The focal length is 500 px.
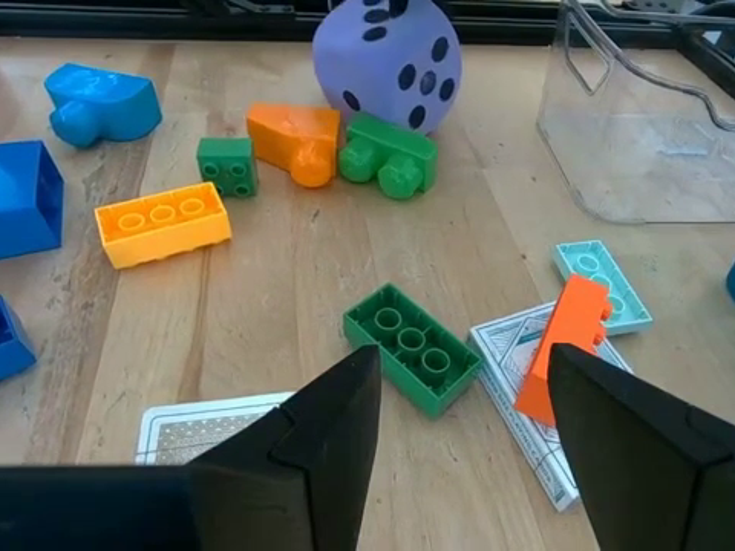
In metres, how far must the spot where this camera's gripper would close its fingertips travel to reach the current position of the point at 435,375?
0.119

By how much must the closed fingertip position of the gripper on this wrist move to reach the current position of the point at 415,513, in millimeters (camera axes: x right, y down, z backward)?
(-1, 80, -96)

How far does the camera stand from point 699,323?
0.274 meters

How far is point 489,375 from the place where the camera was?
234mm

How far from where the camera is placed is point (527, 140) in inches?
15.54

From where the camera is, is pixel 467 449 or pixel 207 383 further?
pixel 207 383

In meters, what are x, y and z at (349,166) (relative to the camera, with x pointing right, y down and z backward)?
(-0.010, -0.071, -0.323)

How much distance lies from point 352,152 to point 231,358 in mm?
151

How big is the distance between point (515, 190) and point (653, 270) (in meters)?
0.108

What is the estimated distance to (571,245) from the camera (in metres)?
0.292

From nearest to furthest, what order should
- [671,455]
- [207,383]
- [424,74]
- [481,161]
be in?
[671,455] < [207,383] < [424,74] < [481,161]

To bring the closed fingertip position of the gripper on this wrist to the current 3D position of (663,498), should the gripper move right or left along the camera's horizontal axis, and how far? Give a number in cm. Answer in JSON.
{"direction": "right", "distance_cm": 1.7}

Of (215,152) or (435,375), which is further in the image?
(215,152)

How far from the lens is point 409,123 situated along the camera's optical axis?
1.150 ft

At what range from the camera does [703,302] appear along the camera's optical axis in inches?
11.21

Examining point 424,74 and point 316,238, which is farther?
point 424,74

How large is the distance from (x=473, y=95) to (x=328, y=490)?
0.432 metres

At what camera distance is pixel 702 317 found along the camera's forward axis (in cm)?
27.6

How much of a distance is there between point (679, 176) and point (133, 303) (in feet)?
1.103

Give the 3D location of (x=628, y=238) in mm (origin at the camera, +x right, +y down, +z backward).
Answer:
(179, -26, -322)

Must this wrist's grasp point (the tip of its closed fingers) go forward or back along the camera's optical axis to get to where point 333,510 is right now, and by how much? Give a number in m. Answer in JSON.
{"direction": "back", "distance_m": 0.039}

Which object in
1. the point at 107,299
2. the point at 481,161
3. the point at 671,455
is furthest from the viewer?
the point at 481,161

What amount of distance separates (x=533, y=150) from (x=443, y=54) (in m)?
0.109

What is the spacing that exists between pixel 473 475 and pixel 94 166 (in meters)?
0.309

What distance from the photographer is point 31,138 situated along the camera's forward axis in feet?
1.191

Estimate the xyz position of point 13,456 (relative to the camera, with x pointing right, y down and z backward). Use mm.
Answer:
(-145, 75, -217)

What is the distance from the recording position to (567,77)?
0.339m
